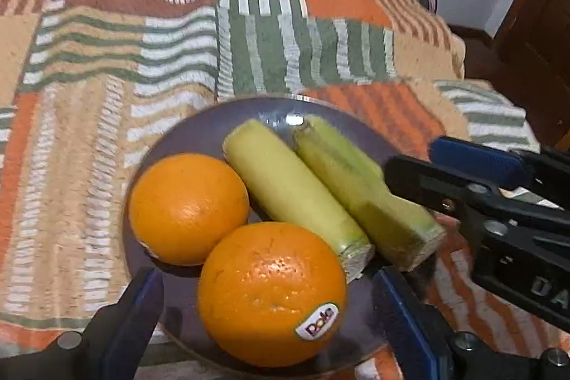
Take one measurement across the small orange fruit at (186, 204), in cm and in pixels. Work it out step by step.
True span ≈ 5.9 cm
Edges: (144, 245), (228, 165)
Apparent span = √((228 − 144)² + (245 − 165)²) = 116 px
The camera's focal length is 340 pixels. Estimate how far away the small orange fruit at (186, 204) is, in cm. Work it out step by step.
Depth = focal length × true span ÷ apparent span = 340 × 5.9 ÷ 116 = 17.3 cm
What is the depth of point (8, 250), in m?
0.178
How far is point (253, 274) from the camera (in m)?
0.131
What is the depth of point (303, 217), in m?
0.181
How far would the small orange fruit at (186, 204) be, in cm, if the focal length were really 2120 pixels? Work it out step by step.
Depth = focal length × true span ÷ apparent span = 2120 × 5.9 ÷ 116 = 107.8 cm
